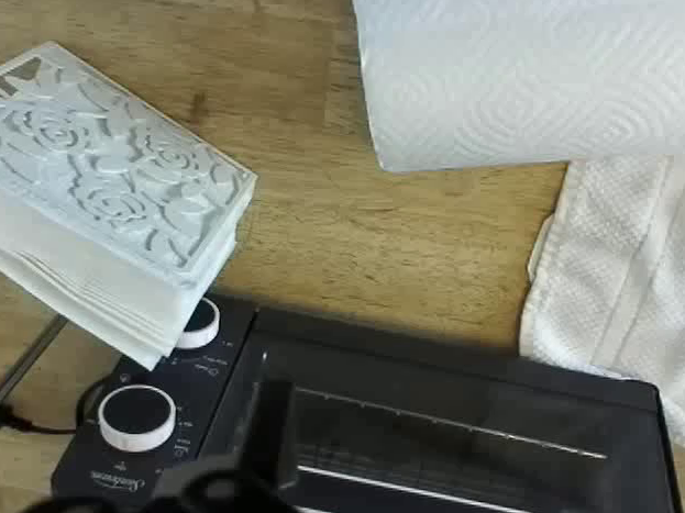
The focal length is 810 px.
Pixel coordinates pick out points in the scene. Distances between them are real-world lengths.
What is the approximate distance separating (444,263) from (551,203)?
0.082 meters

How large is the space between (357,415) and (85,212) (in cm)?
21.4

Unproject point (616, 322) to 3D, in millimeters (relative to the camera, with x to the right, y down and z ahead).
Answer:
(188, 46, 548)

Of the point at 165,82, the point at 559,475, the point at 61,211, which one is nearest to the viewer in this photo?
the point at 61,211

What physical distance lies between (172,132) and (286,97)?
7.8 centimetres

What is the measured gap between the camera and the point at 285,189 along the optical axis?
55.7 cm

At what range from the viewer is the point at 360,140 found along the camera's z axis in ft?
1.748

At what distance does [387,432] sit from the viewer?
510 mm

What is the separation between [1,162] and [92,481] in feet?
0.581

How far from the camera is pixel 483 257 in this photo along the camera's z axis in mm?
551

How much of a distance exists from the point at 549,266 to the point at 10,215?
13.09 inches

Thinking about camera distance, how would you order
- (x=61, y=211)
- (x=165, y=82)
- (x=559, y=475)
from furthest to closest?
(x=165, y=82) → (x=559, y=475) → (x=61, y=211)

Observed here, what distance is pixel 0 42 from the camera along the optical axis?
0.553m

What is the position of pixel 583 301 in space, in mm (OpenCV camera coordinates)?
(164, 31, 546)

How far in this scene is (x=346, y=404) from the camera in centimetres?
52.8

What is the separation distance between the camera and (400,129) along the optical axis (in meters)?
0.449

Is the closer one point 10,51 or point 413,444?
point 413,444

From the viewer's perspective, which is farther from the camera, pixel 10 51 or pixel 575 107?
pixel 10 51

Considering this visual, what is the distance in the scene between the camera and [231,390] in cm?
52.0

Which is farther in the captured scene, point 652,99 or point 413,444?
point 413,444

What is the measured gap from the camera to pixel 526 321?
0.560 m

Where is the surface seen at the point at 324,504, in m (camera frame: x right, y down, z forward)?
(-0.010, 0.146, 0.464)

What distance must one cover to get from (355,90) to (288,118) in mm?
49
